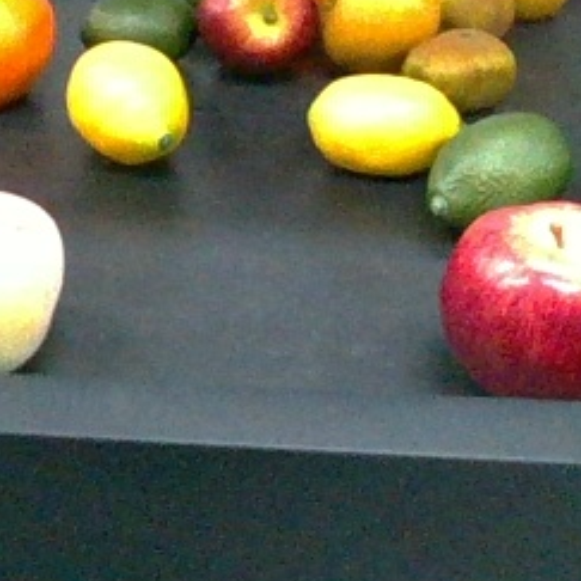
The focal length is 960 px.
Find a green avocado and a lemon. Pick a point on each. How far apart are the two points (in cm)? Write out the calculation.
Green avocado: at (498, 166), depth ≈ 47.7 cm
Lemon: at (383, 125), depth ≈ 52.3 cm
Difference in the image plane ≈ 5.6 cm
Depth difference = 52.3 − 47.7 = 4.6 cm
Total distance = √(difference in the image plane² + depth difference²) = √(5.6² + 4.6²) = 7.2 cm
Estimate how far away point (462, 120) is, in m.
0.600
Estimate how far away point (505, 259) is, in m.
0.349
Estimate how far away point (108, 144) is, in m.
0.537
